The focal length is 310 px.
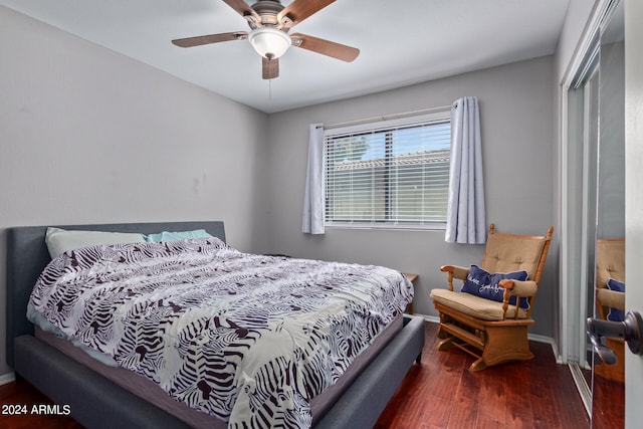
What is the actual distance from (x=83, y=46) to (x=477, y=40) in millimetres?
3216

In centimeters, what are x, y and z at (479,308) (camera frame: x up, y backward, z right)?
(-69, -231, 116)

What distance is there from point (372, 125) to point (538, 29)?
68.5 inches

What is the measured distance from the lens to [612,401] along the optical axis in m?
0.75

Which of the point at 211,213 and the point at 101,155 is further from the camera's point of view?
the point at 211,213

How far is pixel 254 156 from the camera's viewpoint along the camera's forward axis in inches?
168

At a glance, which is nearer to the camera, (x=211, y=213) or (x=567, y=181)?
(x=567, y=181)

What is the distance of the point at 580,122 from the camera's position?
7.43ft

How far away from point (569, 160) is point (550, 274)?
1085 millimetres

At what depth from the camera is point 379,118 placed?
3.66 m

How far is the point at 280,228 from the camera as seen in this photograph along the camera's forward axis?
441 centimetres

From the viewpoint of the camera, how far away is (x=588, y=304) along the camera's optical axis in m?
2.06

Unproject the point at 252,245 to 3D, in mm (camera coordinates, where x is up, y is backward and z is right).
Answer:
(-420, -4234, -928)

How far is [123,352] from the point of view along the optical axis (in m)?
1.46

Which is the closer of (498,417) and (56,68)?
(498,417)

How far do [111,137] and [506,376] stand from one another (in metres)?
3.67

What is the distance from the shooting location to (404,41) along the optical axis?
2600mm

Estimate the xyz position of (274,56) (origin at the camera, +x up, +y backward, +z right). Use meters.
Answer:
(1.03, -2.06, -0.31)

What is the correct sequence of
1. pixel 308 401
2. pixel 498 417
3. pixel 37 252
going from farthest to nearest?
pixel 37 252, pixel 498 417, pixel 308 401

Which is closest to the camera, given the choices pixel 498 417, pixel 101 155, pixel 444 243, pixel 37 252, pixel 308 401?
pixel 308 401

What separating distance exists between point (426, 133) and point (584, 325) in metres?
2.19

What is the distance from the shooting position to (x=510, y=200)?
2980mm

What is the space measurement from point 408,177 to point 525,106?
1258 mm
